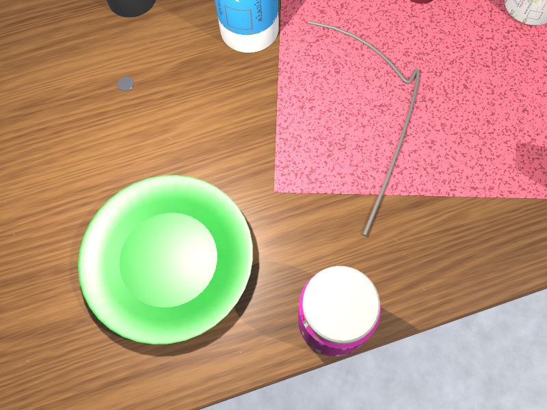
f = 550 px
(1) If you stretched a string from the coin at <125, 83> straight to the surface at <30, 365>, how long would it be, in mm? Format: JSON
Solution: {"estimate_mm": 400}
(2) If you stretched a string from the plate at <165, 260> straight to the jar at <338, 311>, how long would it be, in mm? Format: JSON
Solution: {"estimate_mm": 246}
(3) If you stretched a string from the surface at <178, 241> straight to the surface at <228, 72>, how long would it be, in mm? Format: JSON
Solution: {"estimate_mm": 264}
(4) If you stretched a string from the surface at <372, 290> straight to the surface at <394, 107>, how long would it be, in mm? Format: JSON
Solution: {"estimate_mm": 308}
(5) If you stretched a string from the surface at <345, 256> straight to the surface at <253, 193>, how long would it be, in mm? Format: JSON
Solution: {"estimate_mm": 147}
(6) What is the depth value of the surface at <253, 193>, in mm? Format: JSON
Solution: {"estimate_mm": 730}
